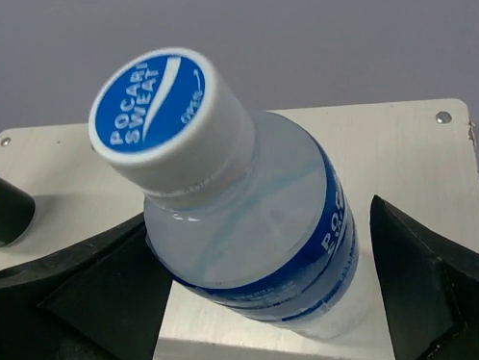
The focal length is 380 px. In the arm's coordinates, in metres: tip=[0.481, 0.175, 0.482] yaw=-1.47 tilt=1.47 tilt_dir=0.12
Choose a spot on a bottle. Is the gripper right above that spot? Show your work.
Bottle: pixel (250, 221)
Where the gripper would land: (330, 290)
Gap right in the picture ~ 0.009 m (as if seen from straight overhead; perspective puts the point's pixel left of the landing spot)
Gap up in the picture ~ -0.029 m (as if seen from straight overhead; perspective puts the point's pixel above the landing spot)
Picture right, in the arm's axes = (cos(yaw), sin(yaw)) = (cos(-1.47), sin(-1.47)) = (0.101, -0.995)
Picture up, in the arm's axes = (-sin(yaw), cos(yaw)) = (0.995, 0.101)
Move = gap right * picture right + gap up * picture up = 0.009 * (0.101, -0.995) + (-0.029) * (0.995, 0.101) = (-0.028, -0.012) m
New position = tip + move = (0.481, 0.175) + (-0.028, -0.012) = (0.453, 0.163) m
Distance to move = sqrt((-0.028)**2 + (-0.012)**2) = 0.030 m
Lined up (within 0.02 m)? 0.030 >= 0.02, so no
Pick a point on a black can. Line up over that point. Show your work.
Black can: pixel (5, 210)
Where the gripper would land: (330, 290)
Gap right in the picture ~ -0.269 m
Gap up in the picture ~ 0.073 m
Picture right, in the arm's axes = (cos(yaw), sin(yaw)) = (cos(-1.47), sin(-1.47)) = (0.101, -0.995)
Picture up, in the arm's axes = (-sin(yaw), cos(yaw)) = (0.995, 0.101)
Move = gap right * picture right + gap up * picture up = -0.269 * (0.101, -0.995) + 0.073 * (0.995, 0.101) = (0.045, 0.275) m
New position = tip + move = (0.481, 0.175) + (0.045, 0.275) = (0.526, 0.450) m
Distance to move = sqrt(0.045**2 + 0.275**2) = 0.279 m
Already lined up (within 0.02 m)? 0.279 >= 0.02, so no
